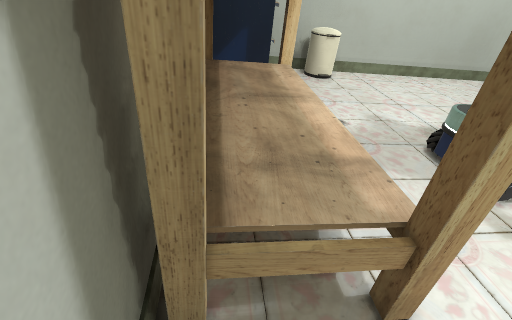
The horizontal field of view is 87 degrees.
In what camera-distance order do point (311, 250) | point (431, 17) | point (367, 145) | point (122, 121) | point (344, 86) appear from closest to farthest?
point (122, 121), point (311, 250), point (367, 145), point (344, 86), point (431, 17)

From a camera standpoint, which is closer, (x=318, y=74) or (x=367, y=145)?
(x=367, y=145)

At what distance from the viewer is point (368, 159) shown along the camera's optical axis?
755 millimetres

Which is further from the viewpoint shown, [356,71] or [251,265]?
[356,71]

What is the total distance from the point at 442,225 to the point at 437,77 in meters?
2.98

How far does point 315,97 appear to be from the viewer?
1.16 m

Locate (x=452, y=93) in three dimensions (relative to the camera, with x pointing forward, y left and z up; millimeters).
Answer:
(2367, -1709, 578)

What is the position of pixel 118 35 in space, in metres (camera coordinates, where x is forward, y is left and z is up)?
(0.366, 0.185, 0.168)

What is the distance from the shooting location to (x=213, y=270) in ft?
1.59

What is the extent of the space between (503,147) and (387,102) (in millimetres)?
1766

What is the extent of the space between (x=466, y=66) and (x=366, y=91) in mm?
1484

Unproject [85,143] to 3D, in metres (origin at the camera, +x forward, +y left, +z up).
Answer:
(0.276, 0.173, 0.017)

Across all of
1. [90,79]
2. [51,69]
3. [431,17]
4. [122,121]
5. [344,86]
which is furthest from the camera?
[431,17]

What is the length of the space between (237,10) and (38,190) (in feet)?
5.35

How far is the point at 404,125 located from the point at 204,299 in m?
1.59

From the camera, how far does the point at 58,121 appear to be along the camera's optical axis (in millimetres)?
227

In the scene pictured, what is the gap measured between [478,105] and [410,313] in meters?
0.48

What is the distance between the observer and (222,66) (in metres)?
1.45

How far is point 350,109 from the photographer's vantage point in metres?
1.79

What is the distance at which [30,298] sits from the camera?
19.5cm

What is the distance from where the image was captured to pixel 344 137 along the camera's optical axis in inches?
33.78

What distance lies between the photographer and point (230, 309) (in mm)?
616

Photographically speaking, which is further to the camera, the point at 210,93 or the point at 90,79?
the point at 210,93
